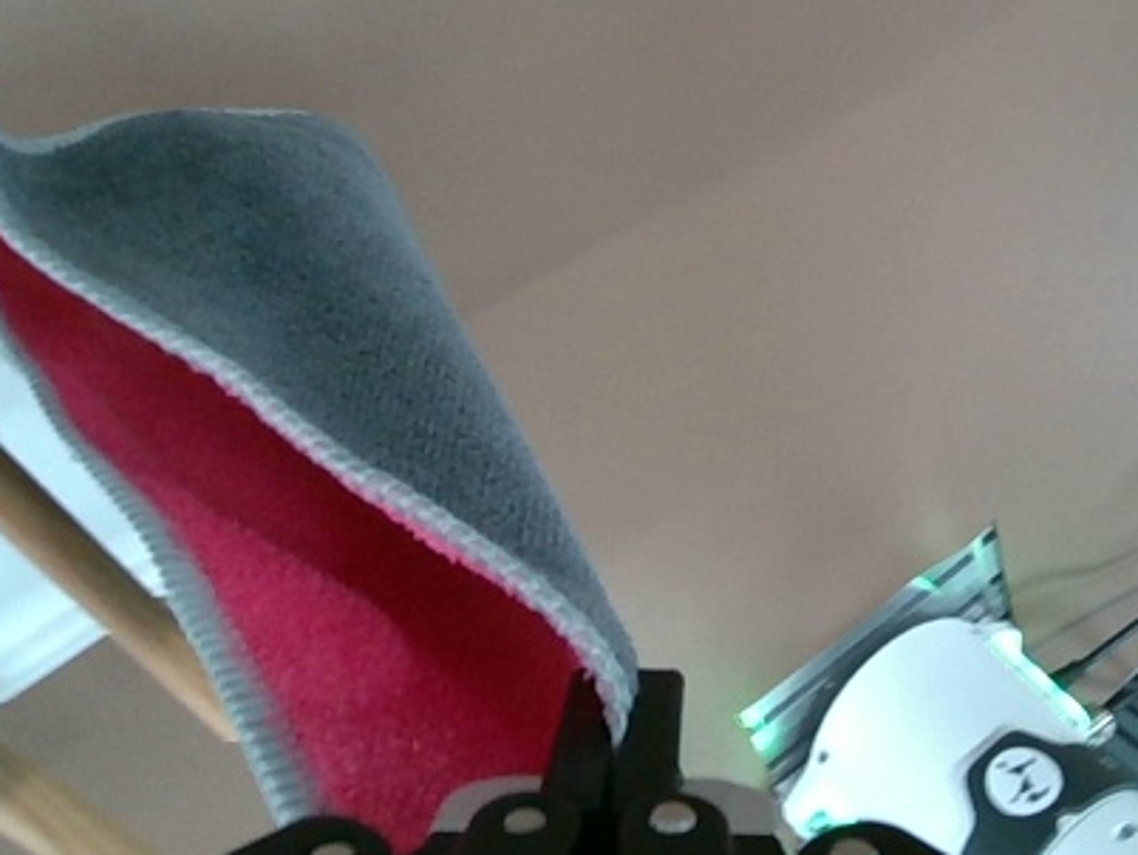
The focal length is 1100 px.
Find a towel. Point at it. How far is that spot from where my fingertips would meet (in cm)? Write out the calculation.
Where the fingertips would meet: pixel (625, 732), depth ~ 16.4 cm
Towel: pixel (216, 298), depth ~ 17.7 cm
Forward = object depth - fingertip depth = 17.7 - 16.4 = 1.3 cm
Right of the fingertips ~ -6.7 cm
Down from the fingertips ~ -6.5 cm
Distance = sqrt(forward**2 + right**2 + down**2) = sqrt(1.3**2 + (-6.7)**2 + (-6.5)**2) = 9.4 cm
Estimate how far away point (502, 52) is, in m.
0.401
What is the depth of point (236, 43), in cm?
35.2
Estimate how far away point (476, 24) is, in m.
0.393
